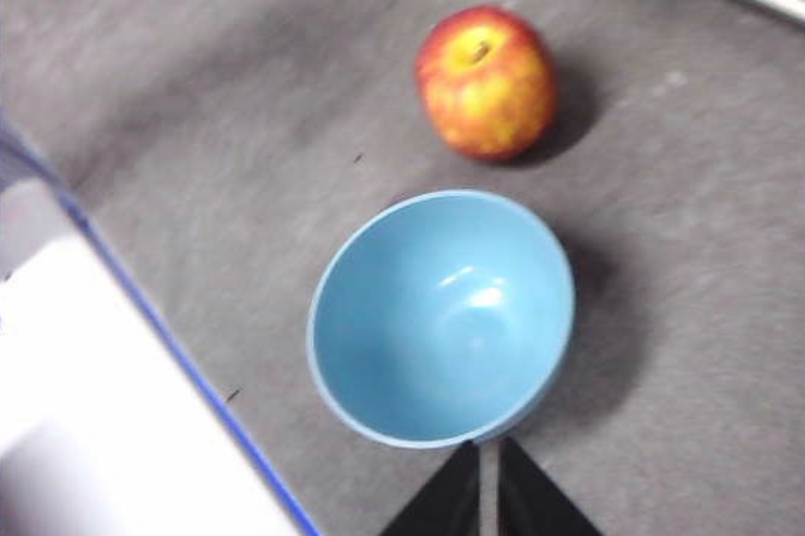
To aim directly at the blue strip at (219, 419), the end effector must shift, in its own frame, down.
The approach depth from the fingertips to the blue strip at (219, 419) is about 212 mm.
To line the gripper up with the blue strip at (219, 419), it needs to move 143 mm to the left.
